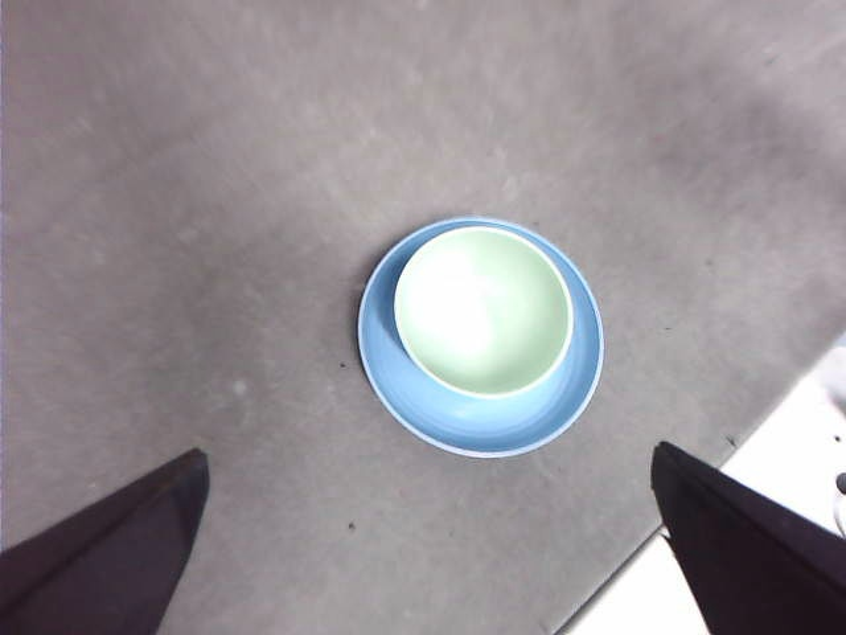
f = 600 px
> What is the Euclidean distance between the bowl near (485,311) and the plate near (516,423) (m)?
0.096
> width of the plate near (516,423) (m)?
0.199
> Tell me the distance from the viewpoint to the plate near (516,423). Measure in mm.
474
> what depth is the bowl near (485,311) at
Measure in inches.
19.7
